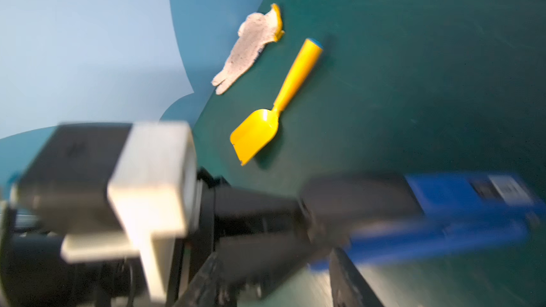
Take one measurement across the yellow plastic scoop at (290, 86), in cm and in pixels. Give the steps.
Physical size ≈ 19.5 cm
Edge pixels: (237, 154), (322, 47)
Size in pixels = √((322 - 237)² + (154 - 47)²) = 137 px
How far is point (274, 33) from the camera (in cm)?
38.0
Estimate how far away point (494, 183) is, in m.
0.119
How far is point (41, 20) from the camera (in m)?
0.365
